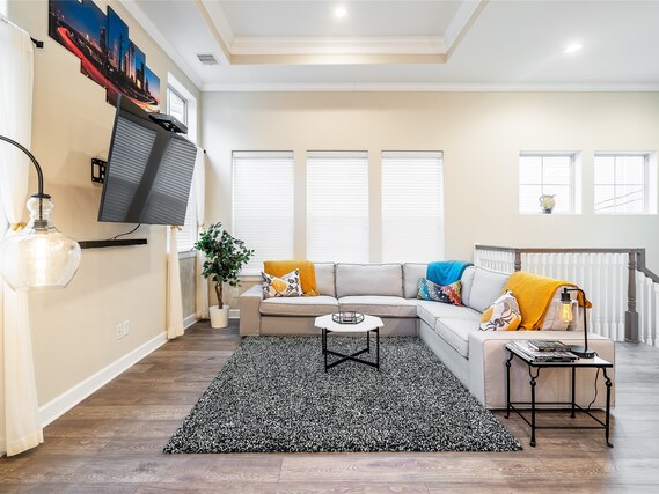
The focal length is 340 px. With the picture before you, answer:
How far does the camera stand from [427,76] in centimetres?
448

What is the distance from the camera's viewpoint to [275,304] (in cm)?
391

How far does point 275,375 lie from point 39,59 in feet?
8.86

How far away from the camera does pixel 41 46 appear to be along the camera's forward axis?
2.01 metres

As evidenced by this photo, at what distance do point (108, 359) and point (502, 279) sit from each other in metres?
3.49

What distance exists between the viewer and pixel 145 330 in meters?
3.29

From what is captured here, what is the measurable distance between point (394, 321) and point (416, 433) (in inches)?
78.2

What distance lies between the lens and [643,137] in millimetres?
4716

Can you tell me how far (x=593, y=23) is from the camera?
3385 millimetres

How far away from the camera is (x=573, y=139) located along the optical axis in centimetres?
473

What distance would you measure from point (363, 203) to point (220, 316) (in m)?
2.47

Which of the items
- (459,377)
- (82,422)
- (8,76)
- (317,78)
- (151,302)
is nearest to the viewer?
(8,76)

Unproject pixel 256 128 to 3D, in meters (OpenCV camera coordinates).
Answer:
(-1.03, -1.66, 4.72)

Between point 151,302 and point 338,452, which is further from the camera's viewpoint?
point 151,302

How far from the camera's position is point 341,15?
359cm

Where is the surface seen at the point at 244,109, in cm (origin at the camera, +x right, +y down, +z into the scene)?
(-119, -193, 470)

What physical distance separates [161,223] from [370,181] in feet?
9.23

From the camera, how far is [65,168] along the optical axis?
7.39ft

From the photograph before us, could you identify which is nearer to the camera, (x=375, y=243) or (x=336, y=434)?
(x=336, y=434)

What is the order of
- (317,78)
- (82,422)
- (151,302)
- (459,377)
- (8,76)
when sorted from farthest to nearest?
(317,78)
(151,302)
(459,377)
(82,422)
(8,76)

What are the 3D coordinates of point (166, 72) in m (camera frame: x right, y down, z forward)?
(-1.81, -1.93, 3.70)

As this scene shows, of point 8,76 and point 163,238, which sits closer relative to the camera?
point 8,76

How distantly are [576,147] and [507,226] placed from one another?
1.42 meters
